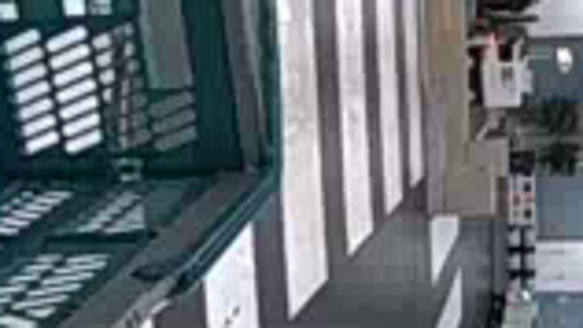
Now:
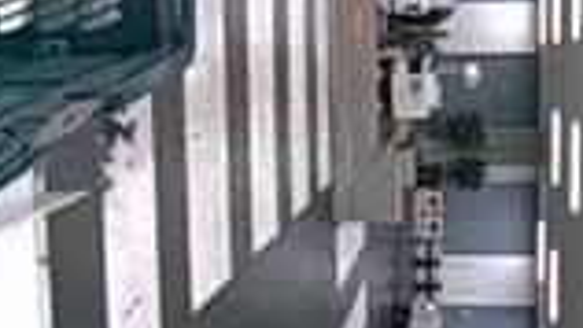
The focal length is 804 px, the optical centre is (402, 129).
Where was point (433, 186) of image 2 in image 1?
[526, 172]
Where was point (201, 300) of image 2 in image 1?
[297, 304]
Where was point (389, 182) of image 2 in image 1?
[482, 172]
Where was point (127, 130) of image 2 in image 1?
hidden
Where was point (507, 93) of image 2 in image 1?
out of view
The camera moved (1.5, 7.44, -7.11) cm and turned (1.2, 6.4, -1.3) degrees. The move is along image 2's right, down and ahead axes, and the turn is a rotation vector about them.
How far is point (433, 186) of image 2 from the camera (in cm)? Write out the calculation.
Same point in image 1: (526, 172)
Lens distortion: small
Without the rotation = (526, 172) rotated by (-1.2, -6.4, 1.3) degrees = (434, 190)
Parallax in y = 190 − 186 = 4 px, too small to triangulate
Depth by eye ≈ 1393.1 cm
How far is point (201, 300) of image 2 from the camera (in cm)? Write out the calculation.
Same point in image 1: (297, 304)
Lens distortion: small
Without the rotation = (297, 304) rotated by (-1.2, -6.4, 1.3) degrees = (199, 322)
Parallax in y = 322 − 300 = 22 px
Pixels from centre = 322 − 129 = 193 px
Depth = (focal length × move down − pixels from centre × move ahead) / parallax = (804 × 7.44 − 193 × (-7.11)) / 22 = (5981.76 − (-1372.23)) / 22 = 7353.99 / 22 = 334.3 cm
